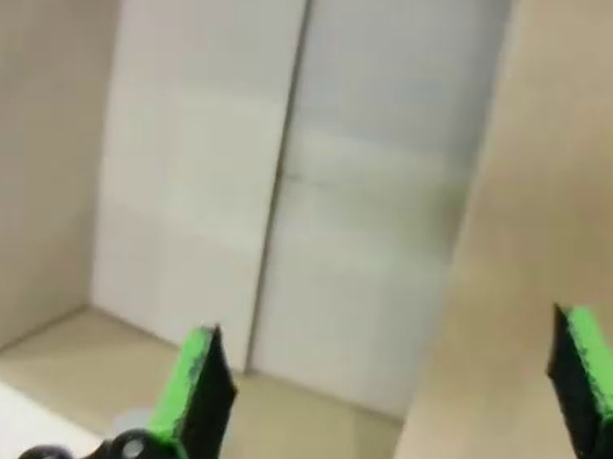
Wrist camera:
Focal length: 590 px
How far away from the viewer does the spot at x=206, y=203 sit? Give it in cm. 33.7
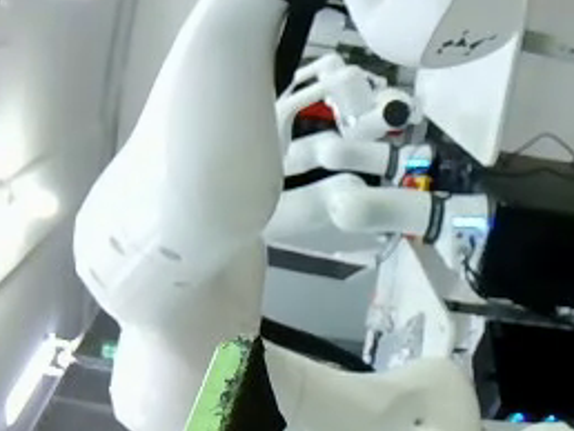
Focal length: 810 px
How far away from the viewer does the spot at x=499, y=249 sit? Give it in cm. 177.7
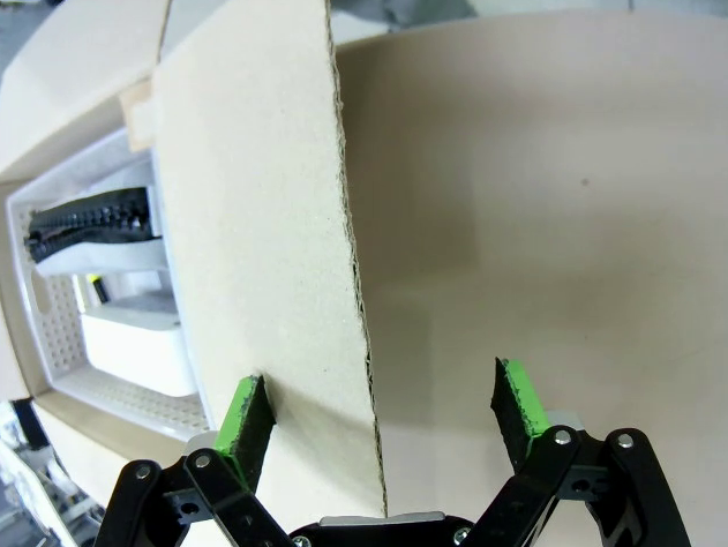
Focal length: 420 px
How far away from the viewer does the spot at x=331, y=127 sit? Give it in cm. 10.7
